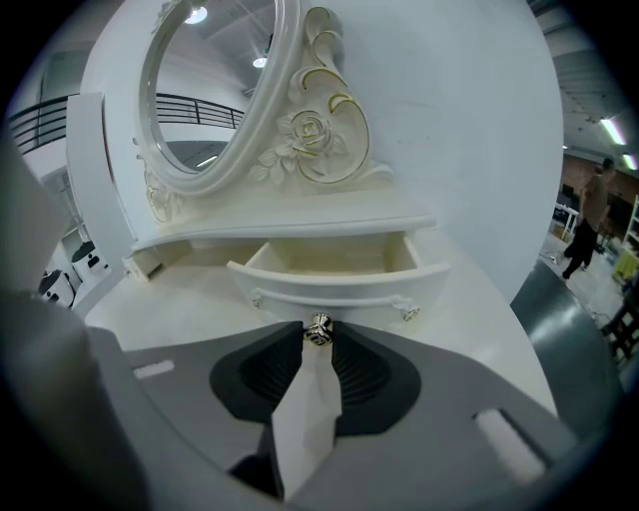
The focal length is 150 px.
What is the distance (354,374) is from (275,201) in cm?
27.8

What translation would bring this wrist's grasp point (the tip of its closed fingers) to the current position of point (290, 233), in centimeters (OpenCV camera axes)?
(-2.2, -7.2, 3.6)

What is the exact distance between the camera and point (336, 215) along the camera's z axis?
147 millimetres

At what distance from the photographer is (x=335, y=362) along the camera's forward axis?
9.5 centimetres

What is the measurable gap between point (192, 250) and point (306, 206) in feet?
1.340

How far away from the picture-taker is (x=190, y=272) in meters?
0.279

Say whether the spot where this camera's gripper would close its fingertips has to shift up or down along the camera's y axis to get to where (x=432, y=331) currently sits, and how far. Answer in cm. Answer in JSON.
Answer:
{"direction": "down", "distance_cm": 2.3}

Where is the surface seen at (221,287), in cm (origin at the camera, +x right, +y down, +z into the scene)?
(-16.6, 5.9, 22.4)

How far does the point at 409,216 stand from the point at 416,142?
6.64 inches

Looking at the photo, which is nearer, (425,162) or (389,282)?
(389,282)

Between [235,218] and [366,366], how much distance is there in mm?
252

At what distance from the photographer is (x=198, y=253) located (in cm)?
35.1

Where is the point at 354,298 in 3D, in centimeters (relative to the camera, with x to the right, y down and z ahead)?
(2.5, 3.3, 10.4)

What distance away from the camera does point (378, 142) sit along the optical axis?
0.645 ft

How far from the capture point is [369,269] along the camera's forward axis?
0.574ft

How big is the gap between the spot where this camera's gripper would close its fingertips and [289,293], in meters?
0.028

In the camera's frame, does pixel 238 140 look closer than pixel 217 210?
Yes

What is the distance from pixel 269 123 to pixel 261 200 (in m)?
0.137

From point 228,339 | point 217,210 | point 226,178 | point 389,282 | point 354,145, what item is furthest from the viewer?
point 217,210

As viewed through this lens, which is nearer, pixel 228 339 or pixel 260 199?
pixel 228 339

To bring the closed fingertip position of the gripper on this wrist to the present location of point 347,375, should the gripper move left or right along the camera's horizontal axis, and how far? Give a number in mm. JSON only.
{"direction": "right", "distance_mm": 25}

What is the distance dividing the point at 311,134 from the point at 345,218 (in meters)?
0.151

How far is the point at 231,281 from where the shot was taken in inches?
9.22

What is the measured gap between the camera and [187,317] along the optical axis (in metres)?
0.173

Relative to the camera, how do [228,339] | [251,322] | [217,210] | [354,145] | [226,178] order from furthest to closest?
[217,210] > [226,178] > [354,145] > [251,322] > [228,339]

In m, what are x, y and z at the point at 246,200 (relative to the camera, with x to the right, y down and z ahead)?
(-0.149, -0.106, 0.278)

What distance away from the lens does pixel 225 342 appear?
6.3 centimetres
